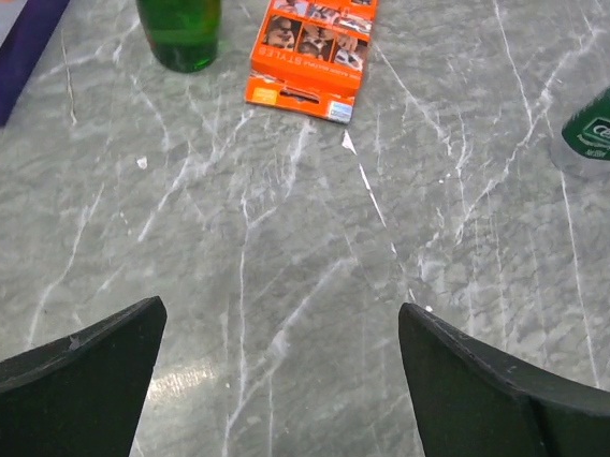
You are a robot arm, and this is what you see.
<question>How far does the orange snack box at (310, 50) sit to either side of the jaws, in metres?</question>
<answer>0.015 m to the right</answer>
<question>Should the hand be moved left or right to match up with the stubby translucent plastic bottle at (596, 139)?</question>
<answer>right</answer>
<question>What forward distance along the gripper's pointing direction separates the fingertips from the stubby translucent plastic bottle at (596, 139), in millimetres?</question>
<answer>226 mm</answer>
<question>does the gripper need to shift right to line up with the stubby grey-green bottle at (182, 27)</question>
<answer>no</answer>
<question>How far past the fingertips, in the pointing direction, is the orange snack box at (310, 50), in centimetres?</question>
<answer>30.3 cm</answer>
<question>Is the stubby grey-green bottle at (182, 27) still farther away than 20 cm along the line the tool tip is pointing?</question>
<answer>yes</answer>
